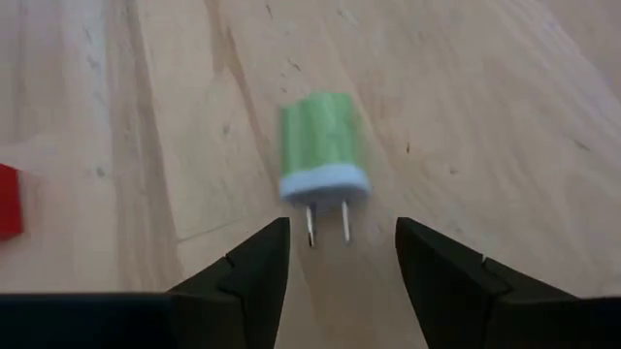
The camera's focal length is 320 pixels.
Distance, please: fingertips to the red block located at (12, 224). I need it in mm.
roughly 145 mm
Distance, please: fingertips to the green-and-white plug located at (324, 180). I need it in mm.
roughly 19 mm
